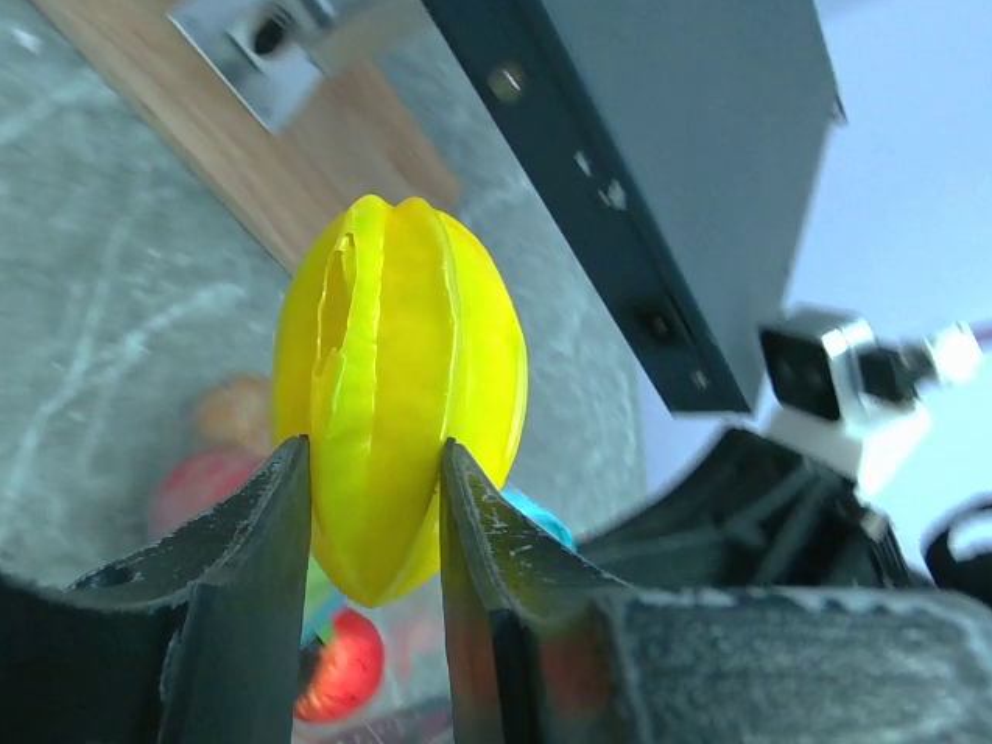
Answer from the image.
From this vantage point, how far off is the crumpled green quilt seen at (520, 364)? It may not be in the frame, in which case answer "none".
none
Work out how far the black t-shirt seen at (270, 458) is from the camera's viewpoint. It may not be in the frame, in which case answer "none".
none
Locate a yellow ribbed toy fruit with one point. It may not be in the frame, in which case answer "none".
(399, 363)
